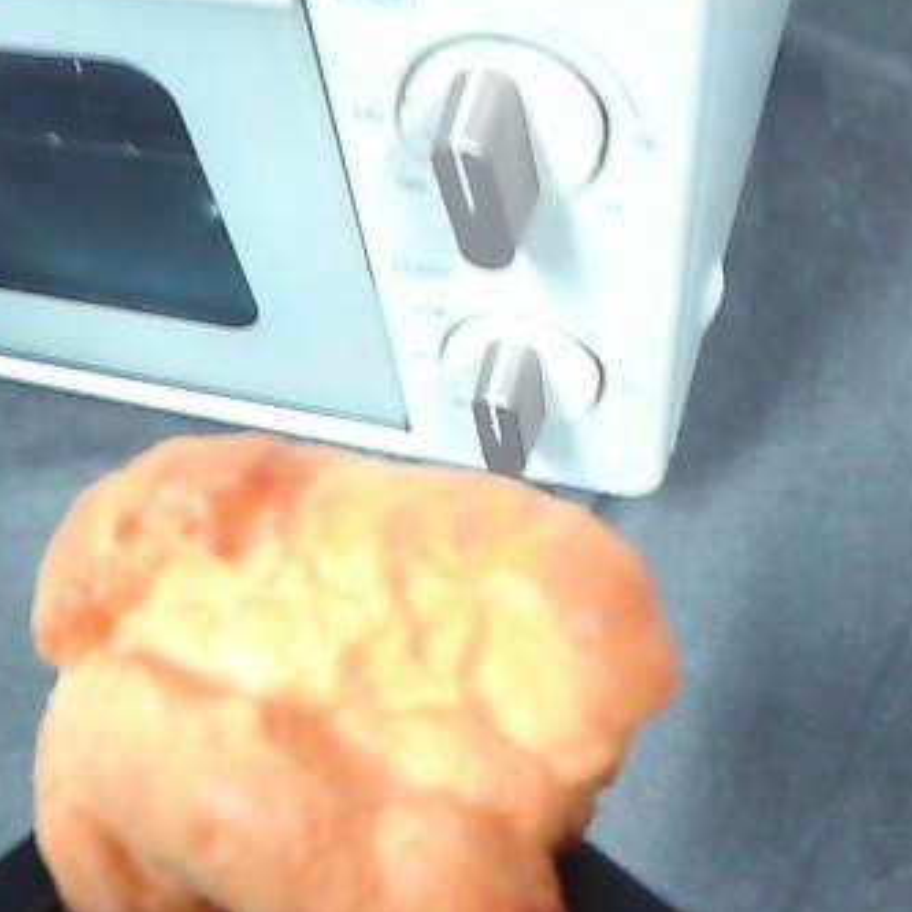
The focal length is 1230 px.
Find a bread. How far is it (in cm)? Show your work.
Location: (343, 702)
Endpoints: (64, 670), (591, 812)
Apparent size = sqrt((591 - 64)^2 + (812 - 670)^2) = 546 px
True size: about 4.2 cm
Depth = focal length * true size / apparent size = 1230 * 4.2 / 546 = 9.5 cm
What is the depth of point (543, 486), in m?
0.347
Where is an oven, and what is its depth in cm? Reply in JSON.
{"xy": [223, 236], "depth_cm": 28.2}
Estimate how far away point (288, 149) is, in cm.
24.3
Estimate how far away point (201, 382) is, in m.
0.349
